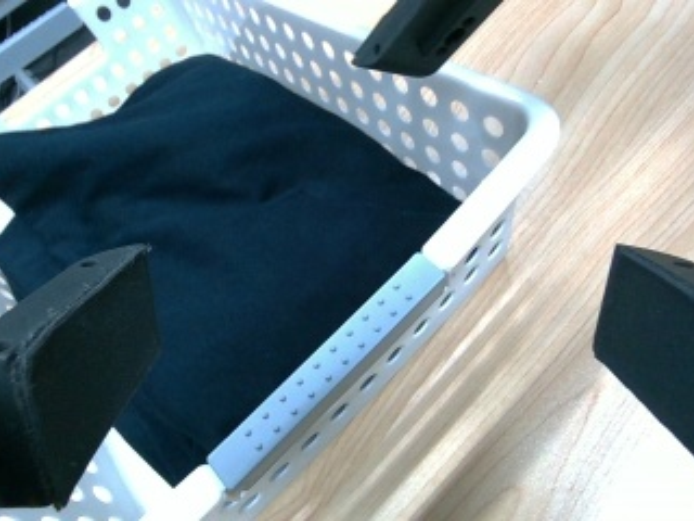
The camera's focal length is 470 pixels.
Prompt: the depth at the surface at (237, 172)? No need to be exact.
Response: 22 centimetres

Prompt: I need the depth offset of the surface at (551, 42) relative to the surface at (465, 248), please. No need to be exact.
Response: 15 centimetres

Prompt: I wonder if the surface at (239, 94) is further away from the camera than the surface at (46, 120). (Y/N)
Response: N

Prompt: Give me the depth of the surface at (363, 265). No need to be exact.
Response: 18 centimetres

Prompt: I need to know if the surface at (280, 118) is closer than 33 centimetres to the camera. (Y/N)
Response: Y

